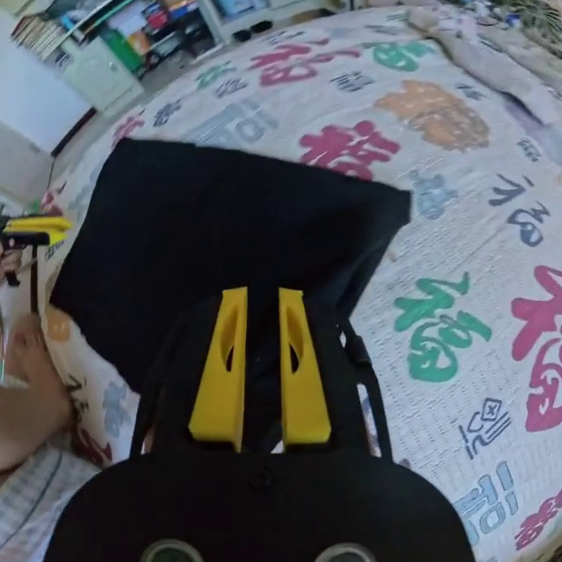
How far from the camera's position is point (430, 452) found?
20.8cm

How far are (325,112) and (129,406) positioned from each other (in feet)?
1.957

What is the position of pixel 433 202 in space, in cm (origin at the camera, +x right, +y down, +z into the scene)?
(21.7, -11.3, 28.7)

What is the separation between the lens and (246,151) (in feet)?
1.247

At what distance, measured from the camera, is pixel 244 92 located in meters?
0.437

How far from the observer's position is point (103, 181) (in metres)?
0.471

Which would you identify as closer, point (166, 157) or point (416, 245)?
point (416, 245)

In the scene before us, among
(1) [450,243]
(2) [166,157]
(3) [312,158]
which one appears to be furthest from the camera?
(2) [166,157]

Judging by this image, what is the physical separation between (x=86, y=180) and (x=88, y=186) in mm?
39

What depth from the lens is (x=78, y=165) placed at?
1.855 feet

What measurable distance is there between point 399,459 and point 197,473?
0.948 feet

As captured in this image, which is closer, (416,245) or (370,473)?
(370,473)

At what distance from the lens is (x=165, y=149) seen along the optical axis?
1.423ft

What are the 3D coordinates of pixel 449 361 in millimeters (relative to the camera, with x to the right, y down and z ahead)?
(206, 93, 233)

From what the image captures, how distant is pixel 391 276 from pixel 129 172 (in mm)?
565

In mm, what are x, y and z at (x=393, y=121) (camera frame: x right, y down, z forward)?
(199, -279, 335)

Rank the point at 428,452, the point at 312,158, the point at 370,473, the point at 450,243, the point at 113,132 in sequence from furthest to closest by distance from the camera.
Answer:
1. the point at 113,132
2. the point at 312,158
3. the point at 450,243
4. the point at 428,452
5. the point at 370,473

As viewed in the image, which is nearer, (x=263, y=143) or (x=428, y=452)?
(x=428, y=452)

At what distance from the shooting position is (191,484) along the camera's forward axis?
0.126 ft

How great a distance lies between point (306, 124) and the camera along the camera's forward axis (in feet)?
1.211

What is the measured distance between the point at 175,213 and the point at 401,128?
41.0cm

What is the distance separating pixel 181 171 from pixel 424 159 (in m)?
0.421

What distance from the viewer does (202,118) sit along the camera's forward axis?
0.443 metres
